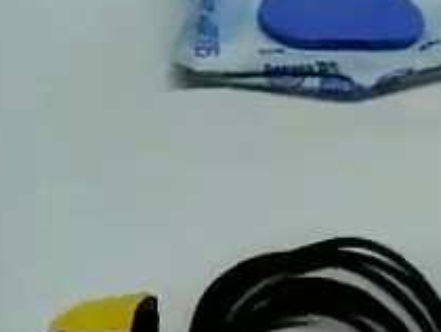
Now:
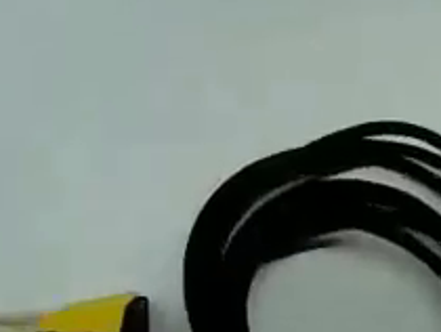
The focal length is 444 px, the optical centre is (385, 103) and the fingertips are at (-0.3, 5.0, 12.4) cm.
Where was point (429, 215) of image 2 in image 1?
[379, 307]
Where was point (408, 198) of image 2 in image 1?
[363, 294]
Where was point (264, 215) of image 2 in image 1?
[254, 301]
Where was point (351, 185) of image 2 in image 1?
[320, 282]
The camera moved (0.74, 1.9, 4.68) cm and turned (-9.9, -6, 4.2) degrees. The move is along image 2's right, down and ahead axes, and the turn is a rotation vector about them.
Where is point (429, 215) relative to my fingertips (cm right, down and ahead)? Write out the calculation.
Same point in image 1: (379, 307)
Lens distortion: too large to triangulate
Depth by eye ~ 13.9 cm
Right of the camera = (x - centre x) * depth / focal length = (429 - 385) * 13.9 / 444 = 1.4 cm
Down from the camera = (y - centre y) * depth / focal length = (215 - 103) * 13.9 / 444 = 3.5 cm
Offset = (right, down, depth) - fingertips = (1.4, 3.5, 13.9) - (-0.3, 5.0, 12.4) = (1.7, -1.5, 1.5) cm
Would closing now pinch that exact spot? maybe
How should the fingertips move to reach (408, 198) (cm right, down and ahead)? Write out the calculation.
Same point in image 1: (363, 294)
Lens distortion: noticeable, but triangulation still works here
Without the rotation = (363, 294) rotated by (9.9, 6, -4.2) degrees = (420, 208)
Disparity in x = 420 - 408 = 12 px
Pixels from centre = 420 - 385 = 35 px
Depth = (focal length * move right - pixels from centre * move ahead) / disparity = (444 * 0.74 - 35 * 4.68) / 12 = (328.56 - 163.8) / 12 = 164.76 / 12 = 13.7 cm
Right of the camera = (x - centre x) * depth / focal length = (408 - 385) * 13.7 / 444 = 0.7 cm
Down from the camera = (y - centre y) * depth / focal length = (198 - 103) * 13.7 / 444 = 2.9 cm
Offset = (right, down, depth) - fingertips = (0.7, 2.9, 13.7) - (-0.3, 5.0, 12.4) = (1.0, -2.1, 1.3) cm
Would closing now pinch that exact spot? no
